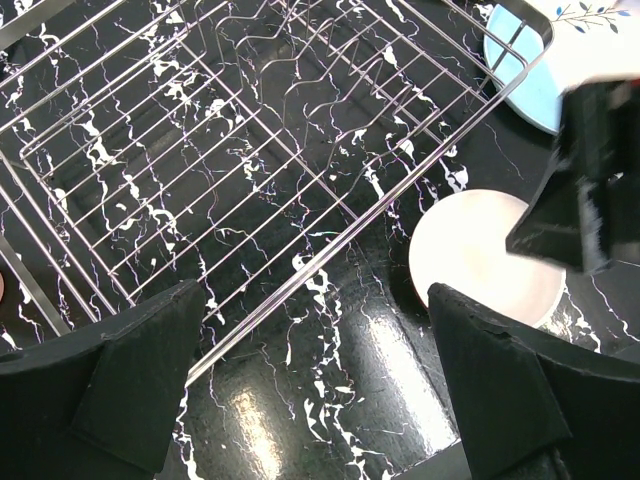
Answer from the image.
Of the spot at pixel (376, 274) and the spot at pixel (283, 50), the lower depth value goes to the spot at pixel (376, 274).
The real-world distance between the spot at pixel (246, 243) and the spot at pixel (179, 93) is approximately 186 mm.
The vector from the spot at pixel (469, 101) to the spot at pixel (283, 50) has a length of 206 mm.
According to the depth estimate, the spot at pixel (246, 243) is 367 mm from the camera.
